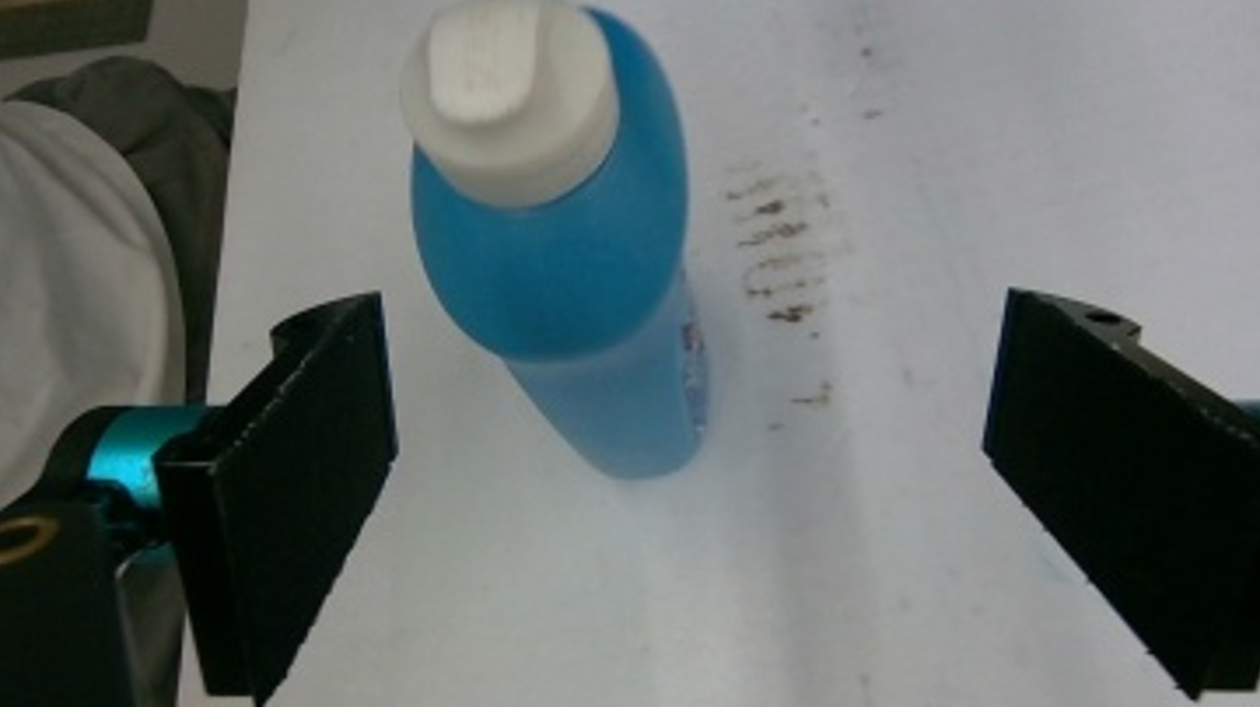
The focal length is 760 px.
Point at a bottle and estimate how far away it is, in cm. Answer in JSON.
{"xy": [540, 103], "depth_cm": 10.5}
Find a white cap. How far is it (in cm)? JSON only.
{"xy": [509, 71], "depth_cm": 10.4}
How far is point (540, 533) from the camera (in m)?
0.274
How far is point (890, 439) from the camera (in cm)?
26.9
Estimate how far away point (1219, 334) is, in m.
0.267
